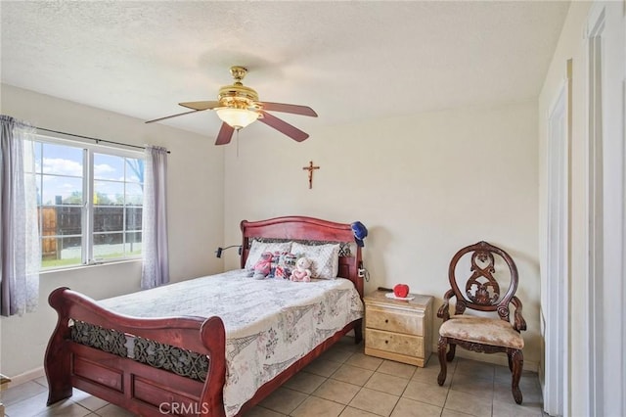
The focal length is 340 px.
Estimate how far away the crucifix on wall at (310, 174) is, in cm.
425.8
